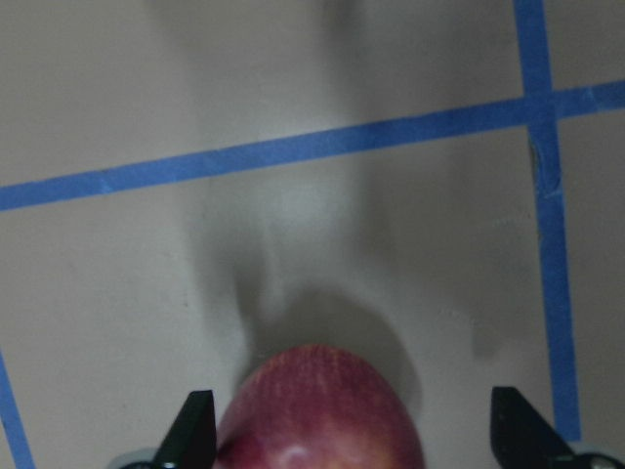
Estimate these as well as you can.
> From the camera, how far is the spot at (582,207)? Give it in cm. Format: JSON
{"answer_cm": 16.9}
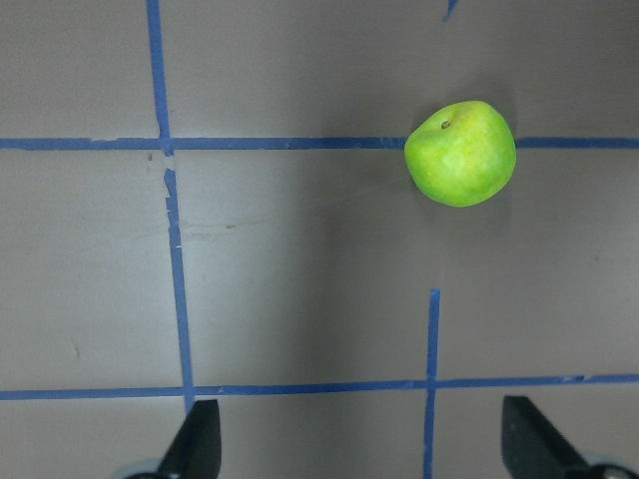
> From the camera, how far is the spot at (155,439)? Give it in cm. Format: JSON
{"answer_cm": 46.9}
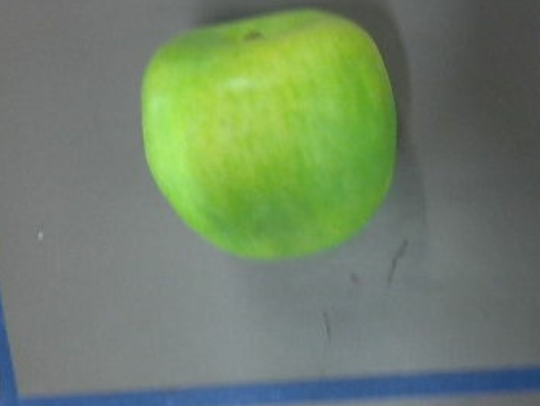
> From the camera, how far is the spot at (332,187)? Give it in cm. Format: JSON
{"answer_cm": 20.2}
